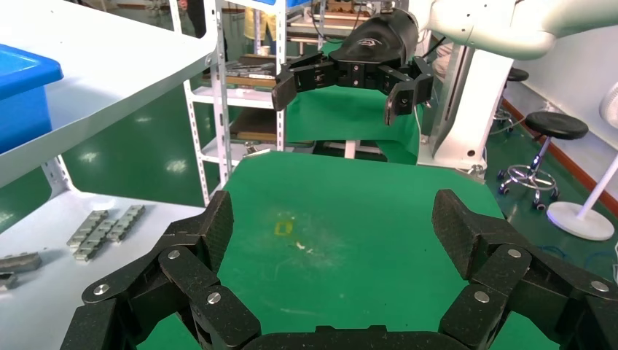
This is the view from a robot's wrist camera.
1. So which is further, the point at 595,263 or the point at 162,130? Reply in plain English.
Of the point at 595,263 and the point at 162,130, the camera is farther from the point at 162,130.
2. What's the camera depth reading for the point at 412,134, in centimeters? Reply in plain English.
The point at 412,134 appears at a camera distance of 128 centimeters.
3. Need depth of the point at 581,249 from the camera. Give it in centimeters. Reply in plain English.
Along the camera's viewing axis, the point at 581,249 is 179 centimeters out.
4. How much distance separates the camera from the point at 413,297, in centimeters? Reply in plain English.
The distance between the camera and the point at 413,297 comes out to 47 centimeters.
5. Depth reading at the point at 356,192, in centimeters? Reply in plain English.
The distance from the camera to the point at 356,192 is 68 centimeters.
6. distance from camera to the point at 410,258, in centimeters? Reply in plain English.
The depth of the point at 410,258 is 54 centimeters.
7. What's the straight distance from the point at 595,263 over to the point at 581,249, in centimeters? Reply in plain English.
Straight-line distance, the point at 595,263 to the point at 581,249: 10 centimeters.
